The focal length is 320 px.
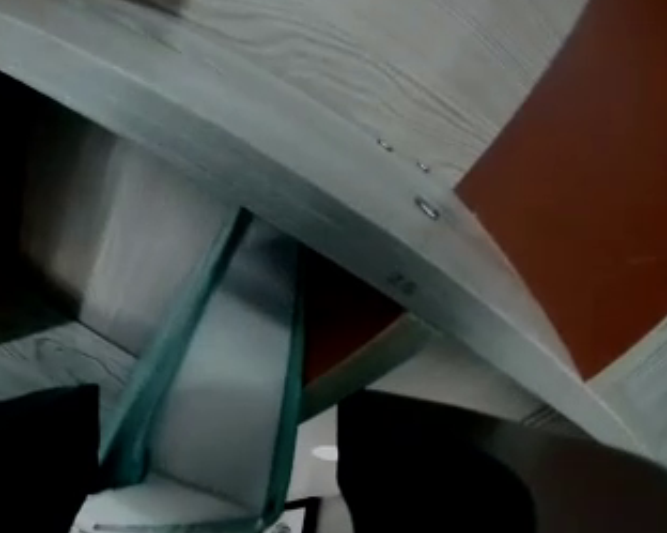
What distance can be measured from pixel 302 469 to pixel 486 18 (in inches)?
20.01

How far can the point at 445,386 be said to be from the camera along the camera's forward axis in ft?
1.024

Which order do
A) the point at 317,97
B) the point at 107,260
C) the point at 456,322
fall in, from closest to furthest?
1. the point at 456,322
2. the point at 317,97
3. the point at 107,260

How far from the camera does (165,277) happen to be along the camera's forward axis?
23.1cm

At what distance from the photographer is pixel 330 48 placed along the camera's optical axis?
0.494 feet

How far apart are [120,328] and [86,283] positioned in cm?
5.9

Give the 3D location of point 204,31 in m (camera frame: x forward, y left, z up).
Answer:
(0.136, 0.060, 0.126)

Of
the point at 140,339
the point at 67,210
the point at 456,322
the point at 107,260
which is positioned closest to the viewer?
the point at 456,322

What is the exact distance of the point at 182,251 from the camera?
217mm

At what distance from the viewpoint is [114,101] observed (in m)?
0.041

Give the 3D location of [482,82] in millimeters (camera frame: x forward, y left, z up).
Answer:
(164, -86, 94)

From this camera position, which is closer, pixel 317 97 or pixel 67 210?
pixel 317 97

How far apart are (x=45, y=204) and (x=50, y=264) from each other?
6.9 cm

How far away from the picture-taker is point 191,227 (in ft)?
0.674

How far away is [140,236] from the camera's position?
20.8cm

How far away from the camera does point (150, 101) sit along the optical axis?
1.66 inches

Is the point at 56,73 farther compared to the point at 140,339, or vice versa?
the point at 140,339

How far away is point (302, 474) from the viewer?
1.438 feet

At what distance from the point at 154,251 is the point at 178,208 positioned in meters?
0.047

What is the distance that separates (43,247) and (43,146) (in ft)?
0.340

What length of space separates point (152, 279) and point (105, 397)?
134 mm

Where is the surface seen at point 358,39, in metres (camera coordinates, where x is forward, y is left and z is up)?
(0.149, -0.020, 0.114)
